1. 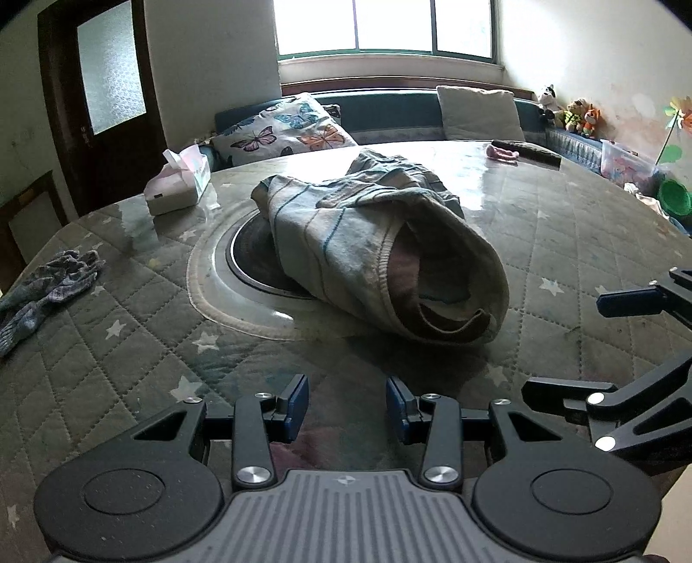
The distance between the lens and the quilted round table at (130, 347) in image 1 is 8.5 inches.
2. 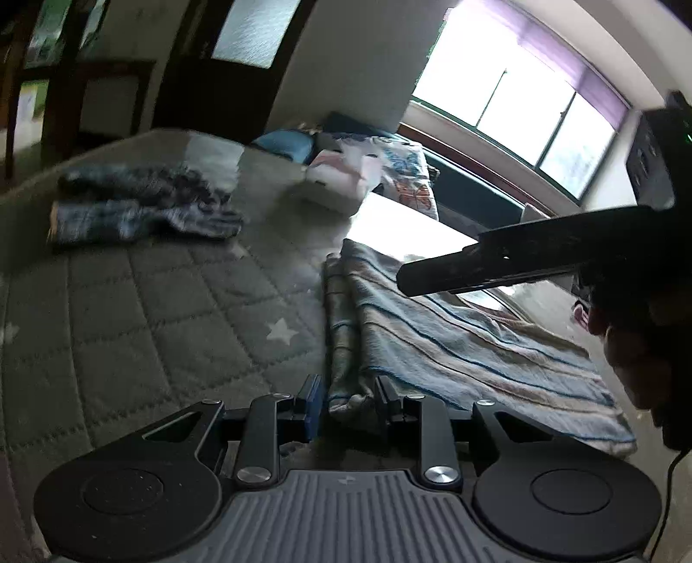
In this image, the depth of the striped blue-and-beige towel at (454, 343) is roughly 11.1 inches.
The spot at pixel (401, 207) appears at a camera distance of 23.5 inches.
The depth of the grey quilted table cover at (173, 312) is 7.7 inches.
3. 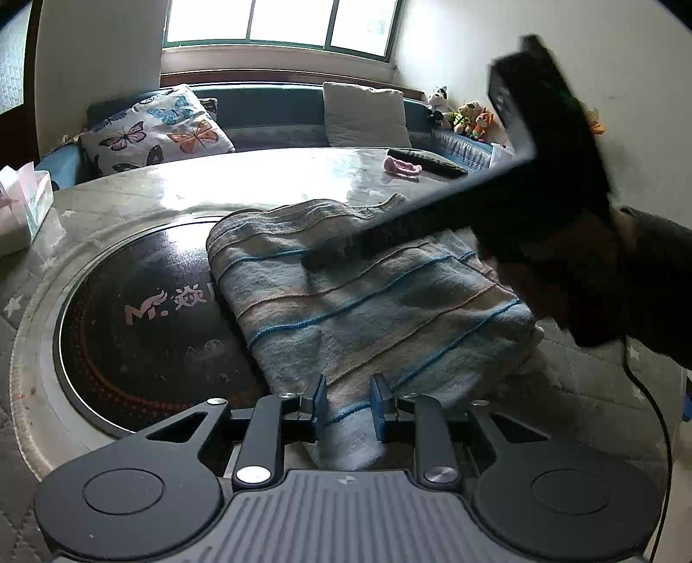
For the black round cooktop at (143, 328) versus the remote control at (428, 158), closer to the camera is the black round cooktop.
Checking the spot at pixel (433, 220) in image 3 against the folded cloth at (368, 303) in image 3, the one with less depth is the spot at pixel (433, 220) in image 3.
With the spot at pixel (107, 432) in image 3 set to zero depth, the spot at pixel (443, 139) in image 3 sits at 76.3 inches.
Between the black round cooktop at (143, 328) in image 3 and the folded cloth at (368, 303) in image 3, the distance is 6.1 inches.
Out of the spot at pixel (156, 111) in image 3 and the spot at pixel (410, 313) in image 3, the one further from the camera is the spot at pixel (156, 111) in image 3.
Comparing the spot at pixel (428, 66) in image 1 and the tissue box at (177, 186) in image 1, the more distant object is the spot at pixel (428, 66) in image 1.
